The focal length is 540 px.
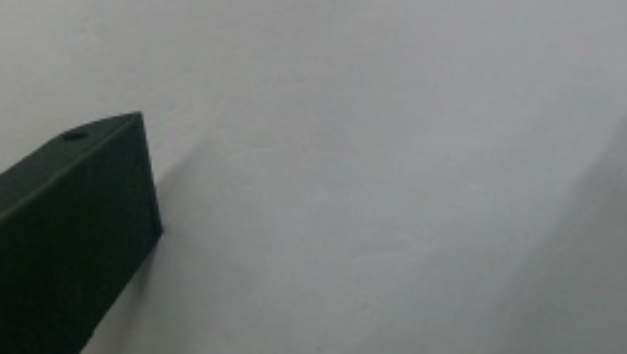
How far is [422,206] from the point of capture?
0.316ft

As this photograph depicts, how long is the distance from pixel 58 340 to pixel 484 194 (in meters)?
0.069

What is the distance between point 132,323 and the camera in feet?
0.310

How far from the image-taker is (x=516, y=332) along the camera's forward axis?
0.087 metres

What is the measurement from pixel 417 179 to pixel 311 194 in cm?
2.0

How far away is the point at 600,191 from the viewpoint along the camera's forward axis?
0.094 meters

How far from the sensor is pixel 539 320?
0.286ft

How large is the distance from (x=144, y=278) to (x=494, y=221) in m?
0.061

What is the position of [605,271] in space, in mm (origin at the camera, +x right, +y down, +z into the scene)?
(51, 17, 89)

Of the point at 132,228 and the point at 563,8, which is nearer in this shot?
the point at 132,228

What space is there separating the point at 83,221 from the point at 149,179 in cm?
1.7

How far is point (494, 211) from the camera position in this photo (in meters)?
0.094

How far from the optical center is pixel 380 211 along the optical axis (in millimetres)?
97

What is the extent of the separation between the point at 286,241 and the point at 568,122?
5.9cm

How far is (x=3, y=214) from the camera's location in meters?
0.060

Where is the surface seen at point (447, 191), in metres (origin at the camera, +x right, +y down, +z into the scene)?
(0.025, 0.003, 0.097)

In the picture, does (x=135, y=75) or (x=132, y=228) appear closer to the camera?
(x=132, y=228)

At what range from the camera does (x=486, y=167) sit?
0.320 feet

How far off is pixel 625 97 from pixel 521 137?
2.4 centimetres

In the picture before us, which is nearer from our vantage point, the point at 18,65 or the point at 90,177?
the point at 90,177

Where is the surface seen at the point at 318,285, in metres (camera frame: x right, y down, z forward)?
(0.001, 0.018, 0.093)
